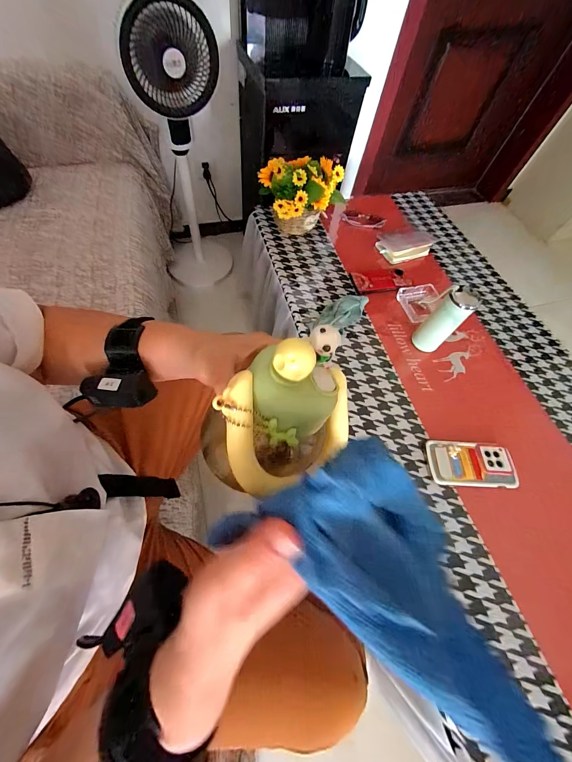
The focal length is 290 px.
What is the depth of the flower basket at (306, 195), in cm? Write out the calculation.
Edges: (257, 179), (343, 179)
Actual size across the line of sight ≈ 23.8 cm
Size in the image = 343 − 257 = 86 px
Distance from the camera = focal length × actual size / size in the image = 290 × 23.8 / 86 = 80.3 cm
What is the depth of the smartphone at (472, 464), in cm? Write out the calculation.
Edges: (427, 462), (515, 468)
Actual size across the line of sight ≈ 17.0 cm
Size in the image = √((515 − 427)² + (468 − 462)²) = 88 px
Distance from the camera = focal length × actual size / size in the image = 290 × 17.0 / 88 = 56.0 cm
